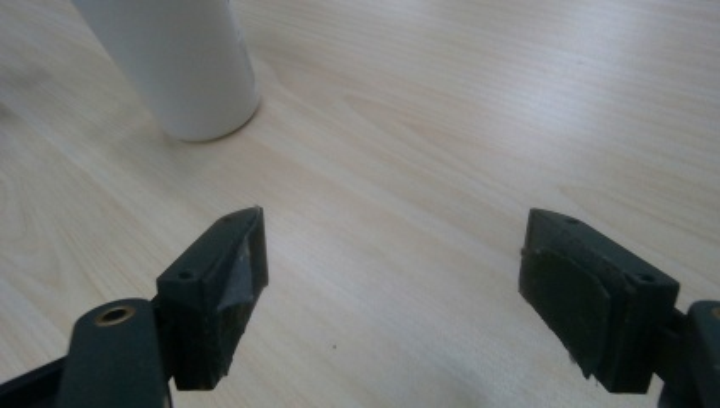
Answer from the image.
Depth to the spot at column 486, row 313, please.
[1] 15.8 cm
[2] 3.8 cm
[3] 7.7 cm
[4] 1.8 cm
[1] 15.8 cm
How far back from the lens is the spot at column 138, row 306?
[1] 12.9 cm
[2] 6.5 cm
[2] 6.5 cm
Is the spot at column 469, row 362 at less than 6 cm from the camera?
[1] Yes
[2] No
[2] No
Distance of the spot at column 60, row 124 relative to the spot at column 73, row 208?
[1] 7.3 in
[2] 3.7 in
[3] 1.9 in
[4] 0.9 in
[2] 3.7 in
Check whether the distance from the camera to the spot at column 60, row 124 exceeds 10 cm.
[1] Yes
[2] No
[1] Yes
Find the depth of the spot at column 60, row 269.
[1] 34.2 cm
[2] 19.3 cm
[2] 19.3 cm
